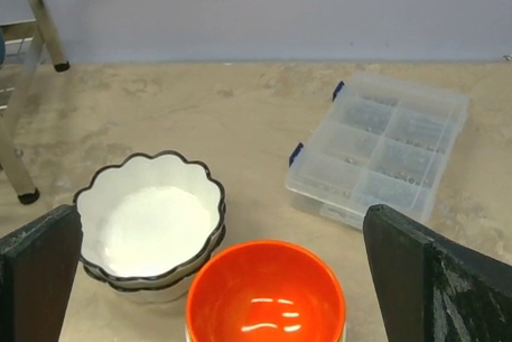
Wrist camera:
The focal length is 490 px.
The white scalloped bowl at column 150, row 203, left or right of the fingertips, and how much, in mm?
left 75
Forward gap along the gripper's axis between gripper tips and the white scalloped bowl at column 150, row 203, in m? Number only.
0.189
